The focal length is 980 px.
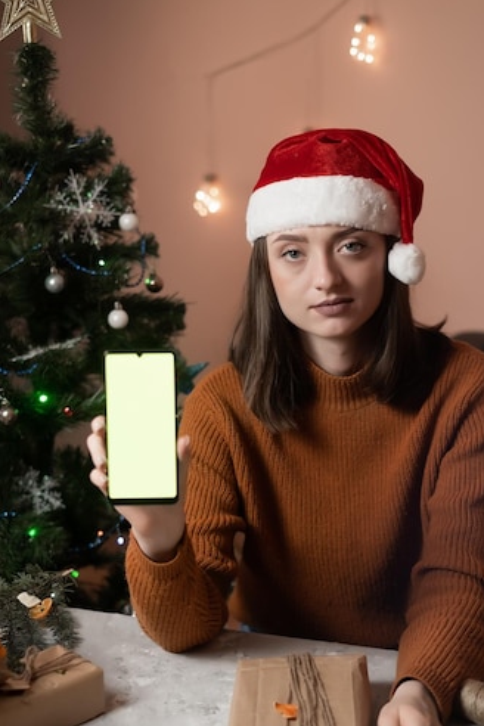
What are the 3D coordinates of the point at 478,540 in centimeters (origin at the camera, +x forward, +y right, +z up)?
(128, 31, -23)

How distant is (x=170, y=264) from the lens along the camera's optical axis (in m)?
3.15

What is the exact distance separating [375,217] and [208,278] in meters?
1.76

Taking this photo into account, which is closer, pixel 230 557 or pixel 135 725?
pixel 135 725

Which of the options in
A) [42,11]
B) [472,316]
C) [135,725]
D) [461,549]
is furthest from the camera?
[472,316]

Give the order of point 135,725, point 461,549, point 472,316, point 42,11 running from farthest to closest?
point 472,316
point 42,11
point 461,549
point 135,725

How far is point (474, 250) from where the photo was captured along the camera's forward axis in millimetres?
2668

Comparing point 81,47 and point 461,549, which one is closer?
point 461,549

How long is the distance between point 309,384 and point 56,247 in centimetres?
70

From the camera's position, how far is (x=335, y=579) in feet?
4.80

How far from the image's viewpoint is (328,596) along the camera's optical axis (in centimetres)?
148

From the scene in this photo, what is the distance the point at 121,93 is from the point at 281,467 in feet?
6.50

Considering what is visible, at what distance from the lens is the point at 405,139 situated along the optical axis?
2712 mm

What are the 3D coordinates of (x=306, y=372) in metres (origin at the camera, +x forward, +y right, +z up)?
(1.46, 0.10, -0.01)

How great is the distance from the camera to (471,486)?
1319 millimetres

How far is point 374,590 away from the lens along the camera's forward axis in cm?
148

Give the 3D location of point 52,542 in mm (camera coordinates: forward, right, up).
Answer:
(1909, -368, -348)

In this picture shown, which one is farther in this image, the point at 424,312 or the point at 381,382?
the point at 424,312

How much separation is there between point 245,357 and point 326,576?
351mm

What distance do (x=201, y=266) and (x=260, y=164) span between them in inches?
14.7

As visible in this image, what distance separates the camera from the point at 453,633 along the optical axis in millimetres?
1129

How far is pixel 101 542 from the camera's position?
209 cm

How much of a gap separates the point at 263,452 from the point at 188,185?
1.78 meters
